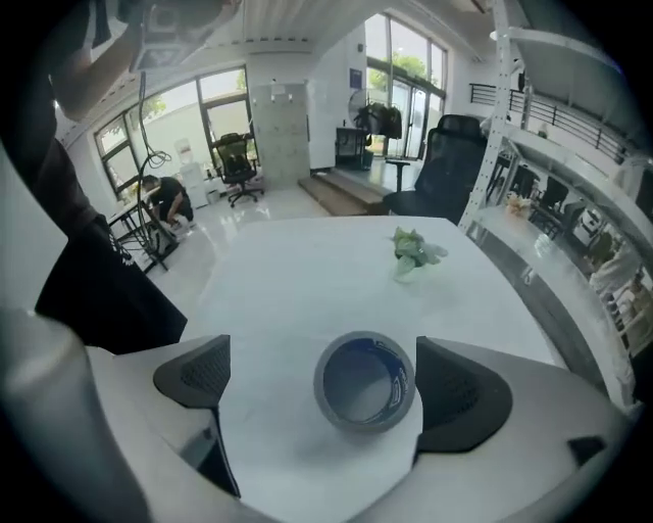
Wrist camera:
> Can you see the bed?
no
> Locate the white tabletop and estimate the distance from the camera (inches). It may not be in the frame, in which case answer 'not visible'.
(307,277), 10.5 in
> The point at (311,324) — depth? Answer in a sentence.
Relative to the camera, the point at (311,324) sits at a depth of 8.2 in.
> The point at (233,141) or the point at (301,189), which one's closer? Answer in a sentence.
Between the point at (301,189) and the point at (233,141), the one closer to the camera is the point at (233,141).
